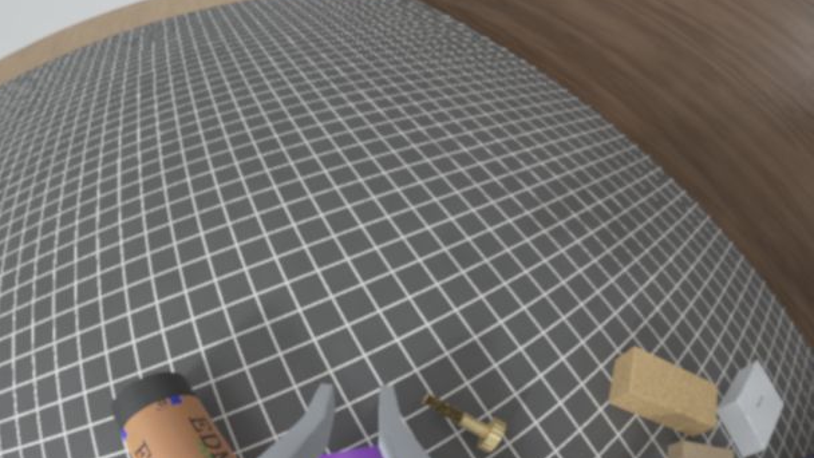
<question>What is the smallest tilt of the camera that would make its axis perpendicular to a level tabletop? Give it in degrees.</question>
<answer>41 deg</answer>
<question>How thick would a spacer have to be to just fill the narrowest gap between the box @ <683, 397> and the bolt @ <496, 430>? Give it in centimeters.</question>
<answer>8 cm</answer>
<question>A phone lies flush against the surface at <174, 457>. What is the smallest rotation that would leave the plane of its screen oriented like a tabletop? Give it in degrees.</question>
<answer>7 deg</answer>
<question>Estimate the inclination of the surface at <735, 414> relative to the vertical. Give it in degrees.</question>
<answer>1 deg</answer>
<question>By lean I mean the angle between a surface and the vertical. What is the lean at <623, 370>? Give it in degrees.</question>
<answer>0 deg</answer>
